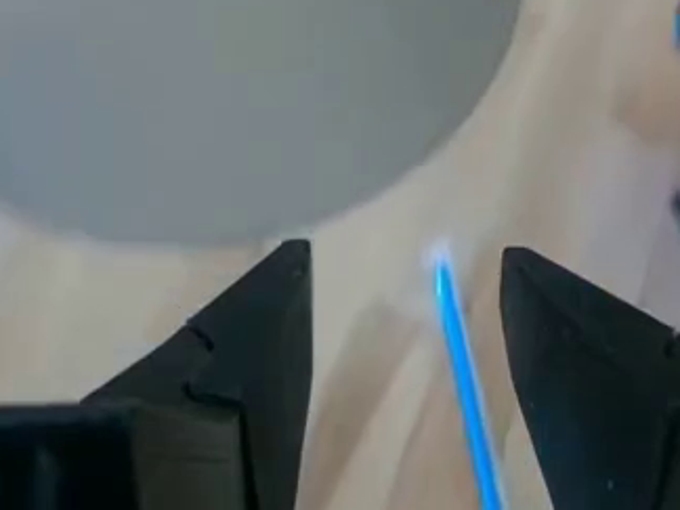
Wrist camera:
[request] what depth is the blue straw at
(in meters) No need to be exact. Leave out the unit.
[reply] 0.33
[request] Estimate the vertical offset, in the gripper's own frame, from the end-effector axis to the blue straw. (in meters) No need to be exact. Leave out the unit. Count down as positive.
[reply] 0.12
